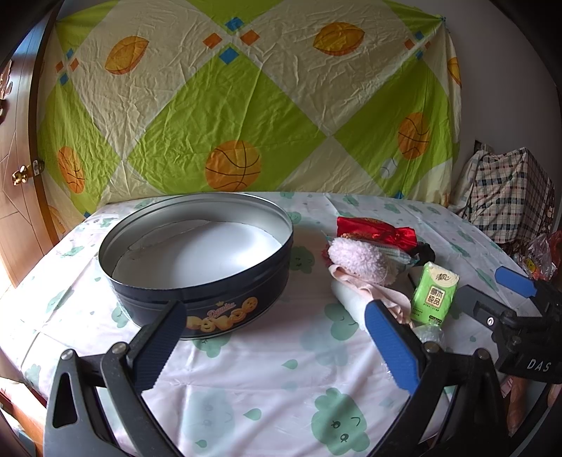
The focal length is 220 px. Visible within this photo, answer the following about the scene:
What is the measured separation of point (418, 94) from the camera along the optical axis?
0.43 metres

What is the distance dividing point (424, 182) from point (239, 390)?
2.505 feet

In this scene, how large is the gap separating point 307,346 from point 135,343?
0.16 meters

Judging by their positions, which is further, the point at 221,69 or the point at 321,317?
the point at 221,69

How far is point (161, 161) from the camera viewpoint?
48.0cm

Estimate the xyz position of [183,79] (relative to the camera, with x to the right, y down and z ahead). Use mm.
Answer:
(-221, -386, 375)

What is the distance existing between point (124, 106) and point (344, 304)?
2.134ft

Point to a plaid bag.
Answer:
[506,197]

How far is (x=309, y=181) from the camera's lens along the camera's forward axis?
22.90 inches

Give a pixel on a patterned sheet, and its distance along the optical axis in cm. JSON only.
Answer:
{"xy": [246, 105], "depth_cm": 43.3}

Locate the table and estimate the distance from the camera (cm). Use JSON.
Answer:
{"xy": [267, 387], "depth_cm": 15.1}

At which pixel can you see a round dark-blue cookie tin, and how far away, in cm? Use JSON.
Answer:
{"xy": [197, 267], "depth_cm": 28.8}

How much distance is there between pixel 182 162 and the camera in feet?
1.61

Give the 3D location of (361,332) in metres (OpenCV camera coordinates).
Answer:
(0.093, 0.098, 0.201)

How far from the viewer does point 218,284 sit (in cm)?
17.1

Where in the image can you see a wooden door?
(18,176)

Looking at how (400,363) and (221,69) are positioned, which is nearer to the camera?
(400,363)

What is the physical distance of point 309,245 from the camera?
1.162 feet

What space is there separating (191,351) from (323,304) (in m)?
0.15

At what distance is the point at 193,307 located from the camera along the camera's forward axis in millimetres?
170

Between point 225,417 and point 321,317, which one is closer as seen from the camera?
point 225,417

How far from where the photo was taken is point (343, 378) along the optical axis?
15.6cm
